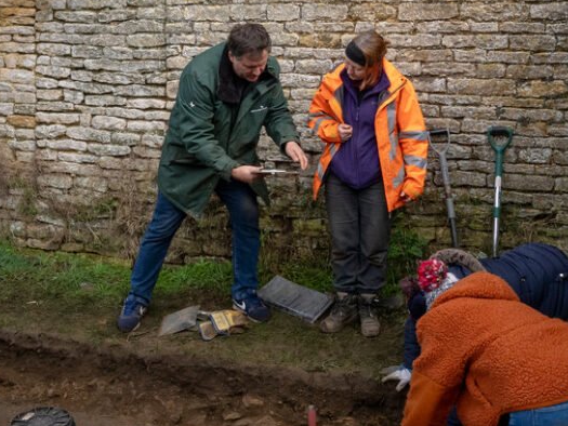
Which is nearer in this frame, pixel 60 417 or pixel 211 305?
pixel 60 417

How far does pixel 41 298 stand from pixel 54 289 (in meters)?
0.20

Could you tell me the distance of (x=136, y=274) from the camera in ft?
19.8

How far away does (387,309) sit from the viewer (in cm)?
619

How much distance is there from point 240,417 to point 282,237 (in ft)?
6.15

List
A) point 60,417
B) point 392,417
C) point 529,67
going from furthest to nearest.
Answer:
point 529,67 → point 392,417 → point 60,417

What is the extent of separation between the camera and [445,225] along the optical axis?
654 centimetres

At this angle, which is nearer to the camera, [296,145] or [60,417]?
[60,417]

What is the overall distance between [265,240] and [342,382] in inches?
73.2

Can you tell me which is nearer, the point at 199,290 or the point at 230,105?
the point at 230,105

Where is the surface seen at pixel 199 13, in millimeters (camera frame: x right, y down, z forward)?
(-680, -1608, 6903)

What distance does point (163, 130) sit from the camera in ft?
23.4

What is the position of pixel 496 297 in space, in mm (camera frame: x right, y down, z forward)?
(939, 376, 3759)

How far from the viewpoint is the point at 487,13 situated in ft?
20.4

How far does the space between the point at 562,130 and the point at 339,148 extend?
1.73 m

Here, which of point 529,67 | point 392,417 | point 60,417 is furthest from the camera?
point 529,67

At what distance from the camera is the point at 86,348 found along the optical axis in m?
5.86

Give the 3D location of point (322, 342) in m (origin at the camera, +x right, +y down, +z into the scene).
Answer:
(0.26, 0.88, 5.78)

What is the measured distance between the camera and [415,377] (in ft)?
12.4

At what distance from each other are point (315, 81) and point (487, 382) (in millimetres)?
3634

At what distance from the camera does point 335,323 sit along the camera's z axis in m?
5.92

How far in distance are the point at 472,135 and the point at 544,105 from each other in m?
0.56

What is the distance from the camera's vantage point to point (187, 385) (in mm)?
5624
